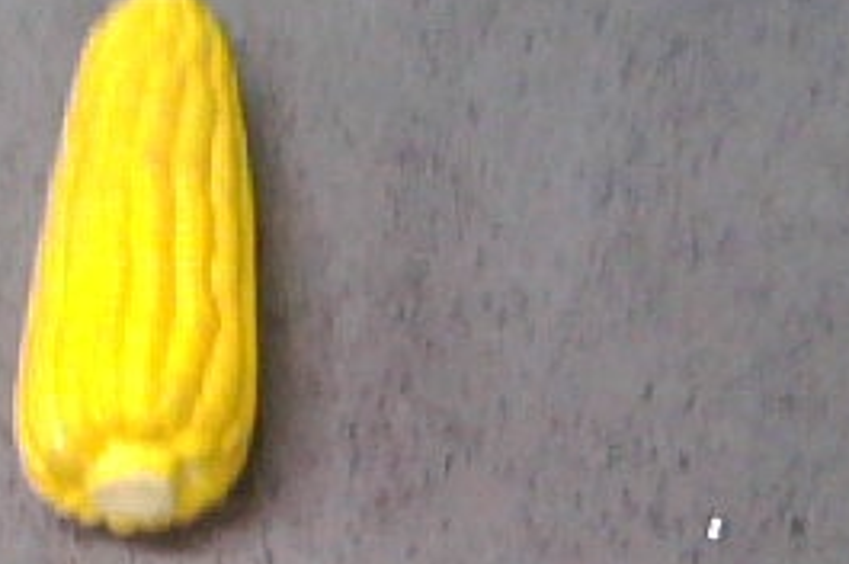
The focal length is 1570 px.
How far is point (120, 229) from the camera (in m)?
0.34
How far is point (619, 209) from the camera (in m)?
0.41
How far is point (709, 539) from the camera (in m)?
0.34
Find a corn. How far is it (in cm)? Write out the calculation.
Pixel: (139, 338)
Opposite edges: (40, 251), (254, 251)
Span in pixels = 254 - 40 = 214 px
Actual span ≈ 4.7 cm
Depth = focal length · actual span / span in pixels = 1570 · 4.7 / 214 = 34.5 cm
